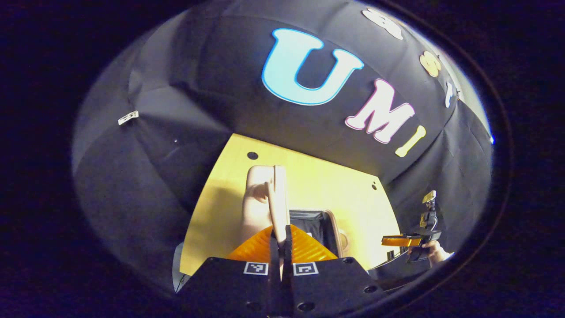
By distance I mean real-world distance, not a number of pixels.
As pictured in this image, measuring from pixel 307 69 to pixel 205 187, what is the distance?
1.895 ft

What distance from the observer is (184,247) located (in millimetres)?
263

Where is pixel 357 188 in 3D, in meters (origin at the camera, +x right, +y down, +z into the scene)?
(0.451, 0.191, 0.803)

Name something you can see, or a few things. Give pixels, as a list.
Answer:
- lid handle (273, 208)

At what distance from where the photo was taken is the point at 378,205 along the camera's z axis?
0.758 m

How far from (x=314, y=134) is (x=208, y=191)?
518 millimetres

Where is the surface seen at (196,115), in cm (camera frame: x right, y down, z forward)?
(-39.9, -23.7, 51.5)

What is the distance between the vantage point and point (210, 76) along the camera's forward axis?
37.1cm

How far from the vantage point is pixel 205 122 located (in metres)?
0.566

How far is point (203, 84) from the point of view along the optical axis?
0.395 metres

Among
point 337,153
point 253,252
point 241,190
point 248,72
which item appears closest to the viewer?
point 253,252

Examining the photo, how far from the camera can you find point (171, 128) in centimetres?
47.3

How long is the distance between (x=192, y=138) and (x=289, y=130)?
0.480 meters

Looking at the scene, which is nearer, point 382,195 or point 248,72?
point 248,72

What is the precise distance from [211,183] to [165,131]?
35.7 cm

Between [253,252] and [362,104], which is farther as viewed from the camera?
[362,104]

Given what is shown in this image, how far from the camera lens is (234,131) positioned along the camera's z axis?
656 mm

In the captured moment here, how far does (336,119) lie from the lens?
54.5cm
